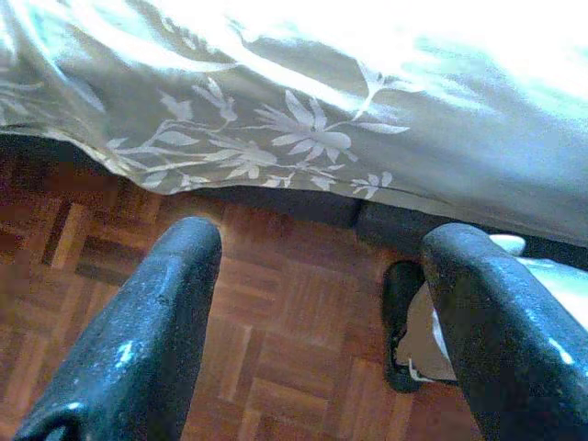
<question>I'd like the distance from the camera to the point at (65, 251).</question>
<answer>70.6cm, roughly.</answer>
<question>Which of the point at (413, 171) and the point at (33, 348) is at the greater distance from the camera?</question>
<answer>The point at (33, 348) is further.</answer>
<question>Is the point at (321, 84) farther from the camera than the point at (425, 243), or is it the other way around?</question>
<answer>The point at (321, 84), I'd say.</answer>
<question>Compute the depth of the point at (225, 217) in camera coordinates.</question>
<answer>68.3cm.</answer>
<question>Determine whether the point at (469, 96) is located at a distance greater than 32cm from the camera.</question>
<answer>No.</answer>
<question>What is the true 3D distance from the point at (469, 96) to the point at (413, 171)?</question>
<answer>About 6.7cm, straight-line.</answer>
